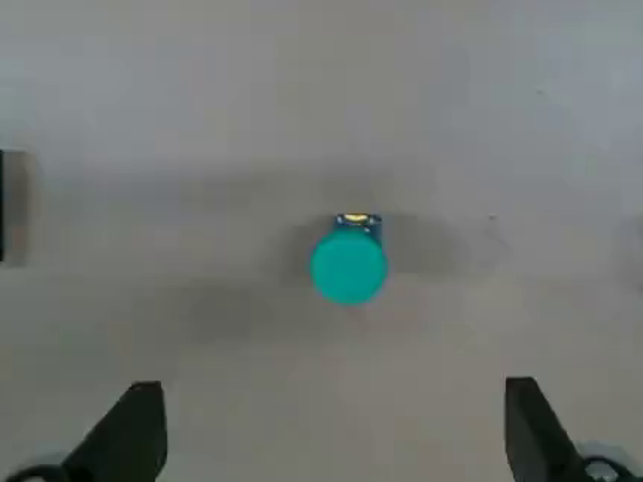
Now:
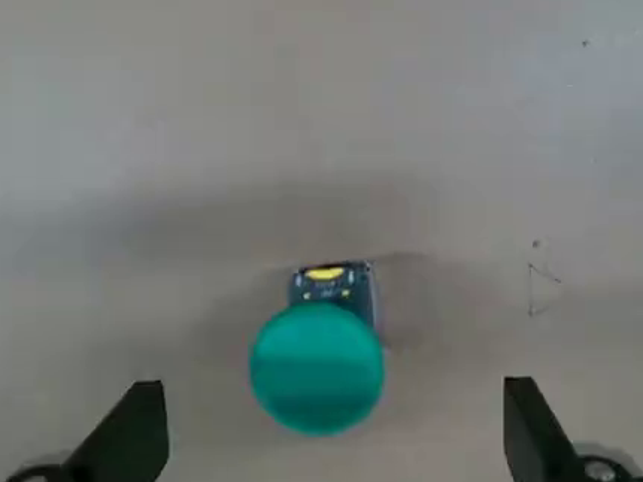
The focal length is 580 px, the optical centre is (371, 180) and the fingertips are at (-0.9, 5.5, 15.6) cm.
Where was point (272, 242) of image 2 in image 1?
[319, 196]
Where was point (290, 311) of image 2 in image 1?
[334, 235]
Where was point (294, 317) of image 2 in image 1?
[337, 239]
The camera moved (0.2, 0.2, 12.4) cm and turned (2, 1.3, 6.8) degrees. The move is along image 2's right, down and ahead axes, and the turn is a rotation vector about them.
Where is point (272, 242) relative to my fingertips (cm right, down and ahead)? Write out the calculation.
Same point in image 1: (319, 196)
Lens distortion: small
With the camera's turn undone = (319, 196) rotated by (-2, -1.3, -6.8) degrees = (309, 223)
Disparity in x = 309 - 272 = 37 px
Pixels from centre = 309 - 371 = -62 px
Depth = (focal length * move right - pixels from centre * move ahead) / disparity = (580 * 0.2 - (-62) * 12.4) / 37 = (116 - (-768.8)) / 37 = 884.8 / 37 = 23.9 cm
Right of the camera = (x - centre x) * depth / focal length = (272 - 371) * 23.9 / 580 = -4.1 cm
Down from the camera = (y - centre y) * depth / focal length = (242 - 180) * 23.9 / 580 = 2.6 cm
Offset = (right, down, depth) - fingertips = (-4.1, 2.6, 23.9) - (-0.9, 5.5, 15.6) = (-3.2, -2.9, 8.3) cm
Between the fingers? no
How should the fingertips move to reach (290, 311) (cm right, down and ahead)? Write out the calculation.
Same point in image 1: (334, 235)
Lens distortion: small
With the camera's turn undone = (334, 235) rotated by (-2, -1.3, -6.8) degrees = (329, 260)
Disparity in y = 260 - 311 = -51 px
Pixels from centre = 260 - 180 = 80 px
Depth = (focal length * move down - pixels from centre * move ahead) / disparity = (580 * 0.2 - 80 * 12.4) / (-51) = (116 - 992) / (-51) = -876 / (-51) = 17.2 cm
Right of the camera = (x - centre x) * depth / focal length = (290 - 371) * 17.2 / 580 = -2.4 cm
Down from the camera = (y - centre y) * depth / focal length = (311 - 180) * 17.2 / 580 = 3.9 cm
Offset = (right, down, depth) - fingertips = (-2.4, 3.9, 17.2) - (-0.9, 5.5, 15.6) = (-1.5, -1.6, 1.6) cm
Between the fingers? no
